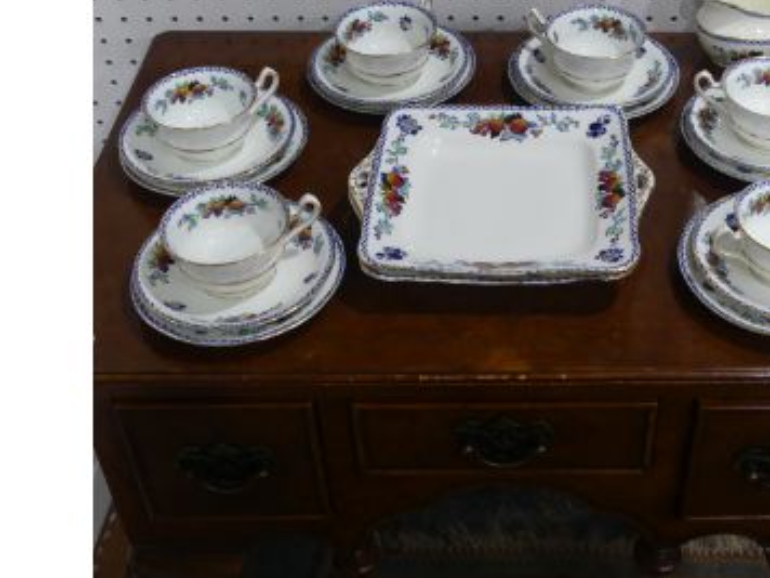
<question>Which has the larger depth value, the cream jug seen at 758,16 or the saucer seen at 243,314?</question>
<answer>The cream jug.</answer>
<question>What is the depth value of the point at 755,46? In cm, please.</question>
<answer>Roughly 133.5 cm.</answer>
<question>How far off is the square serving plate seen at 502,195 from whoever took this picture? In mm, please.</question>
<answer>Roughly 1218 mm.</answer>
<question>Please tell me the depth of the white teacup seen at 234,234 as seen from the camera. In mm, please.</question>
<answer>Roughly 1180 mm.</answer>
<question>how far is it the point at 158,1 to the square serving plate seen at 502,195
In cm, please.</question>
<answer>Roughly 40.2 cm.</answer>
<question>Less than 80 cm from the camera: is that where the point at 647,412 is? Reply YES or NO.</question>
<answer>NO.</answer>
